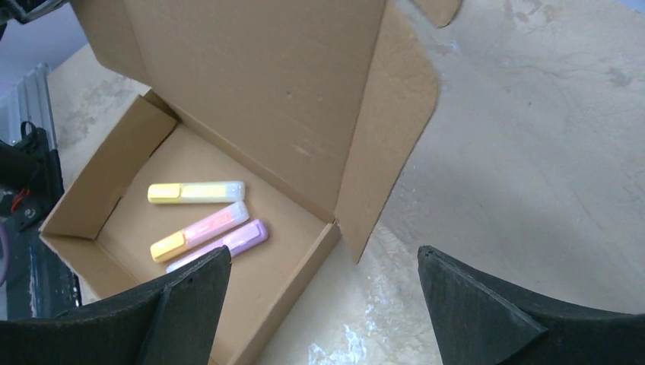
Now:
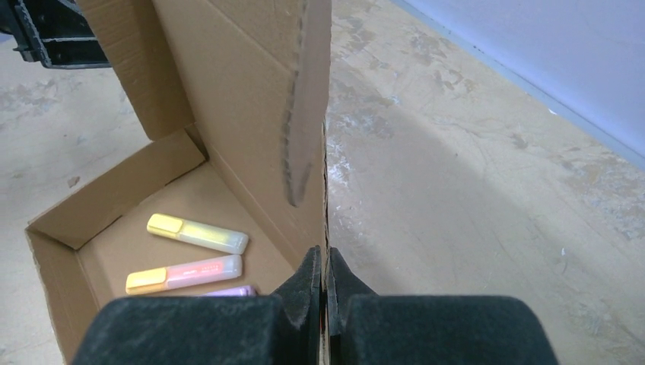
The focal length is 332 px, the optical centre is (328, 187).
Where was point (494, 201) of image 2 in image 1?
[579, 156]
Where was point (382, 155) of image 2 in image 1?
[438, 112]
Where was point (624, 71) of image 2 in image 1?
out of view
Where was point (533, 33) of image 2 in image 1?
out of view
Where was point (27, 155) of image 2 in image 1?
hidden
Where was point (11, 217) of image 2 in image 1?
hidden
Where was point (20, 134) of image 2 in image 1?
[108, 125]
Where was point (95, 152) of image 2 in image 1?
hidden
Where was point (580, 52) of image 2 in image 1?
out of view
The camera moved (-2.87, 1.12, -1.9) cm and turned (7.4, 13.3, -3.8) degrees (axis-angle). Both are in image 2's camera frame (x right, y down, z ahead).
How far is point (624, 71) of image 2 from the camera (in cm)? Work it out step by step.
Match in image 1: out of view, so can't triangulate
Depth ≈ 36.0 cm
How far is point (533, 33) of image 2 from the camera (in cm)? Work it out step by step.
Match in image 1: out of view, so can't triangulate
Depth ≈ 42.1 cm
